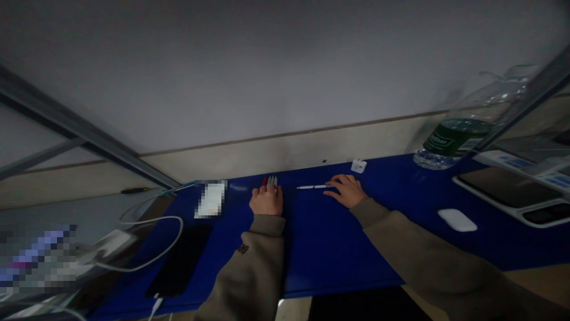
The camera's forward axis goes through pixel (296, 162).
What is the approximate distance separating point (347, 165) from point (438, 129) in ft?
0.942

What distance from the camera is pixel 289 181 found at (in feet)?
1.616

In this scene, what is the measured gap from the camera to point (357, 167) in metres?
0.479

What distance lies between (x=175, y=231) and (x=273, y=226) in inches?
11.63

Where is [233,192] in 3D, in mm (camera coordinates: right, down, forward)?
(-218, 135, 499)

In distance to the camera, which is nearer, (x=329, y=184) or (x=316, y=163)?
(x=329, y=184)

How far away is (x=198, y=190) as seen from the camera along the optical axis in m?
0.541

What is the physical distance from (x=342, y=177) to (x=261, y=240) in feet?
0.927

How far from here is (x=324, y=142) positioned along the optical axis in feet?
1.545

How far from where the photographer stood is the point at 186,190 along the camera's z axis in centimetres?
55.0

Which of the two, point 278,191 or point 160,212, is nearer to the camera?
point 278,191

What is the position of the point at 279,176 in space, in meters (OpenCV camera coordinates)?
(-0.066, 0.066, 0.534)

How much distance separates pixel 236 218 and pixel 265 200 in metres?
0.140

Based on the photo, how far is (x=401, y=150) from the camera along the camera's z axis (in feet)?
1.719

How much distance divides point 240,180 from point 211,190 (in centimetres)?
11.1

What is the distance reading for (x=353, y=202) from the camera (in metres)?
0.352

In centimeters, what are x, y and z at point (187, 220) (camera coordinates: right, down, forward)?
(-31.8, 22.5, 42.3)

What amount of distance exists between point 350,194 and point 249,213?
29.5 cm

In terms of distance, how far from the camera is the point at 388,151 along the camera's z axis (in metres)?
0.520

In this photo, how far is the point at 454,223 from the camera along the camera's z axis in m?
0.311
